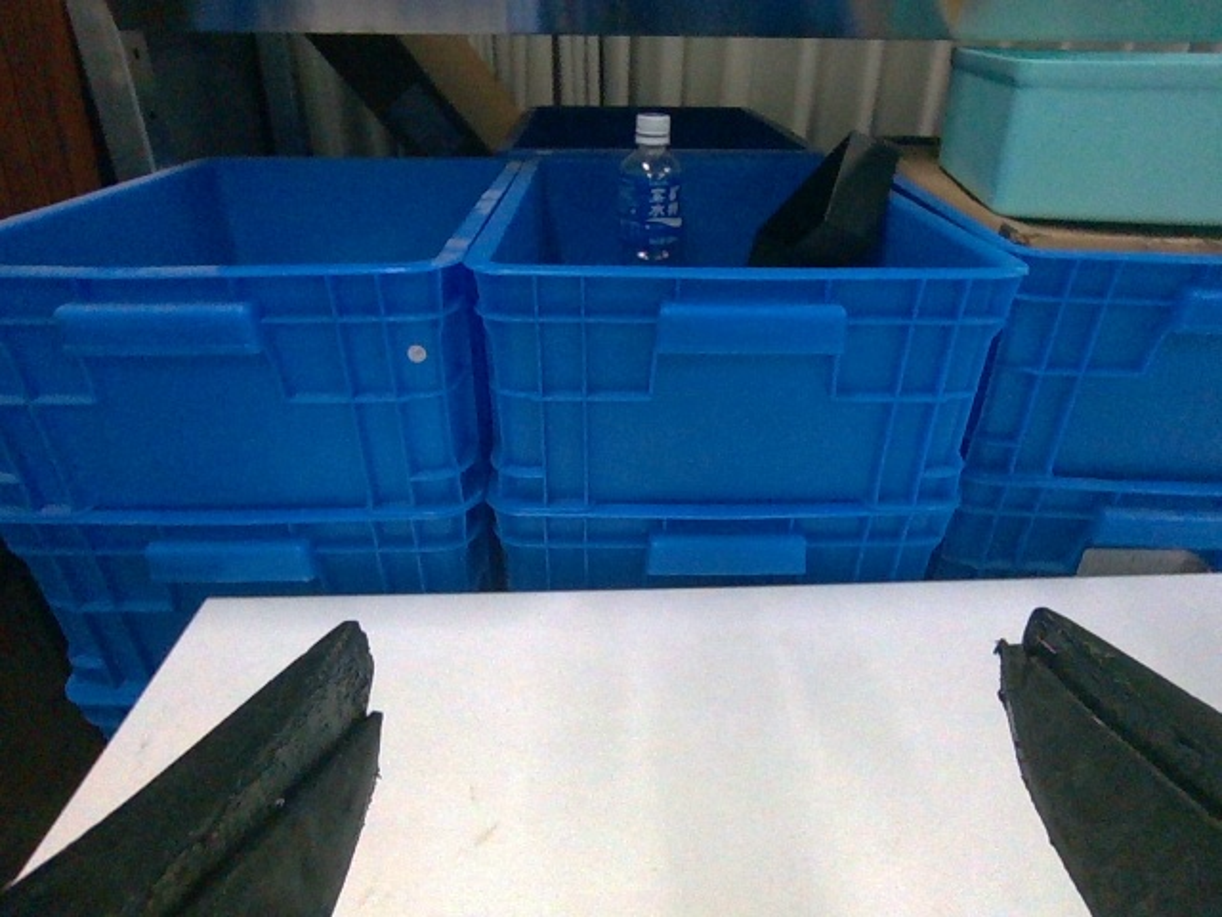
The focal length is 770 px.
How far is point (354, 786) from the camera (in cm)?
9.6
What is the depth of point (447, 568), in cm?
51.6
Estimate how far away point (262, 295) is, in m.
0.41
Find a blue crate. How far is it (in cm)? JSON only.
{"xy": [715, 381], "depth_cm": 45.4}
